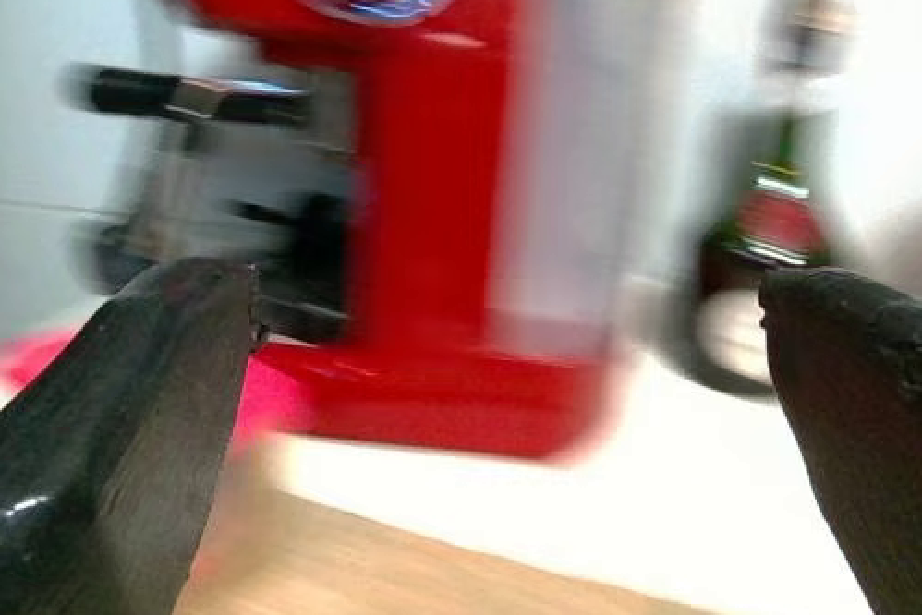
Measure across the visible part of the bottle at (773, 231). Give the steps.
Physical size ≈ 23.8 cm
Edges: (722, 391), (844, 9)
Apparent size = √((844 − 722)² + (391 − 9)²) = 401 px
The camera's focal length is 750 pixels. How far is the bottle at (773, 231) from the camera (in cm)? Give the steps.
Depth = focal length × physical size ÷ apparent size = 750 × 23.8 ÷ 401 = 44.5 cm
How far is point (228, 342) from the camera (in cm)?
8.5
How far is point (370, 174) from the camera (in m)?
0.34
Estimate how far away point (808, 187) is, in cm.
44.0
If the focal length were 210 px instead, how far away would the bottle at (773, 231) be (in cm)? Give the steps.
Depth = focal length × physical size ÷ apparent size = 210 × 23.8 ÷ 401 = 12.5 cm
